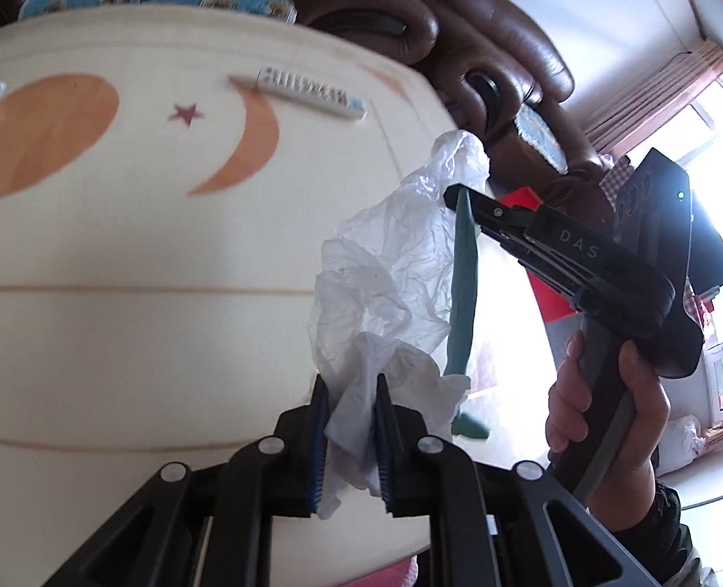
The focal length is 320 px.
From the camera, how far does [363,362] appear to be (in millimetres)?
107

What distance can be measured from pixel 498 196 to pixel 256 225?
5.755 feet

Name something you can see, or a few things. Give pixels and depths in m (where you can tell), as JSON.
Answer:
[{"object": "long teal strip", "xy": [463, 295], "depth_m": 0.163}, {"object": "crinkled clear plastic bag", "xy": [393, 253]}, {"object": "crumpled white tissue", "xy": [352, 415], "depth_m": 0.095}, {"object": "cream table", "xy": [116, 337], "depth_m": 0.154}]

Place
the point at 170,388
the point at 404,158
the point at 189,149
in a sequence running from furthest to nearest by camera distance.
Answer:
the point at 404,158
the point at 189,149
the point at 170,388

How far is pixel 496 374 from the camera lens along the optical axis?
316 millimetres

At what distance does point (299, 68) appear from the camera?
378 mm

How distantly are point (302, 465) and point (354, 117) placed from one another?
0.400 m

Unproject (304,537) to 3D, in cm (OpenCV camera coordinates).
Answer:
(-3.5, 15.6, 16.1)

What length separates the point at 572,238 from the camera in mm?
124

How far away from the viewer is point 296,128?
0.312 metres

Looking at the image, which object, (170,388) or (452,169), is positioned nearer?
(170,388)

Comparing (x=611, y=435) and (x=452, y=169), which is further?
(x=452, y=169)

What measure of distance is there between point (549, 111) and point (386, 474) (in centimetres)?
241.9

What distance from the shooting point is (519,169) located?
58.07 inches

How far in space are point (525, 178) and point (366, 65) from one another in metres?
1.426

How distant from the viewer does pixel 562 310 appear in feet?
1.687

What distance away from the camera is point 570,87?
1623mm

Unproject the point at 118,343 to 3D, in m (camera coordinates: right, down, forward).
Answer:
(-0.147, 0.029, 0.153)
